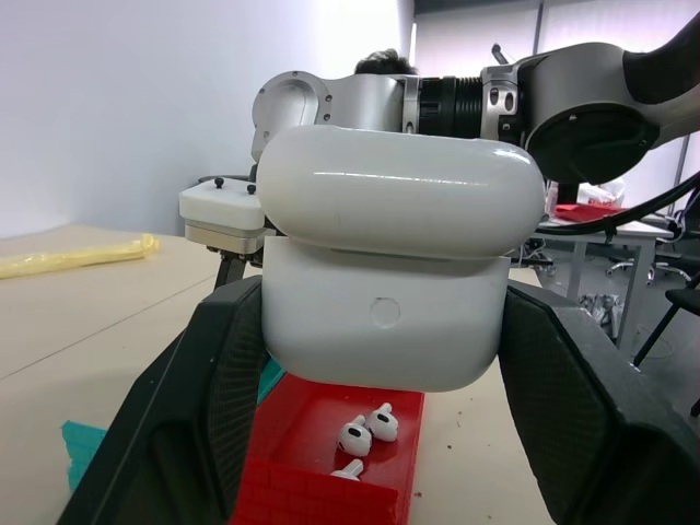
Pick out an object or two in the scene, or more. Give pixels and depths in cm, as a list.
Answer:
- white case (387, 273): 8.5 cm

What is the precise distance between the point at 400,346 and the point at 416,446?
0.182 meters

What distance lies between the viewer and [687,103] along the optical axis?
0.222 metres

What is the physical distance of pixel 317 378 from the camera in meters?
0.094

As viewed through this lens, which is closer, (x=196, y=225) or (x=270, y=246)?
(x=270, y=246)

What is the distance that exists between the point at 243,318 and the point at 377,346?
27 millimetres

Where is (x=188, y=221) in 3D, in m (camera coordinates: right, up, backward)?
(-0.088, 0.024, -0.235)

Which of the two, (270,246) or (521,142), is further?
(521,142)

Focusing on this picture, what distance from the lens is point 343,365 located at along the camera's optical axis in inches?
3.50

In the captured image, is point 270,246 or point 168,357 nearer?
point 168,357

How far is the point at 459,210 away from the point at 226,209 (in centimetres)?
17.3

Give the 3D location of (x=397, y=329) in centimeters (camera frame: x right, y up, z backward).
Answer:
(0.9, -1.3, -8.5)

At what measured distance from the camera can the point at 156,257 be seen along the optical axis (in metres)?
0.643

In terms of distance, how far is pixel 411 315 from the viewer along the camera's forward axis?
0.279ft

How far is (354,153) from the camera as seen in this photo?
0.078 m

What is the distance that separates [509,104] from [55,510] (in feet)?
1.018

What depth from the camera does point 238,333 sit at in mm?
77

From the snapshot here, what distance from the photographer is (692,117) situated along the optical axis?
22.9 centimetres
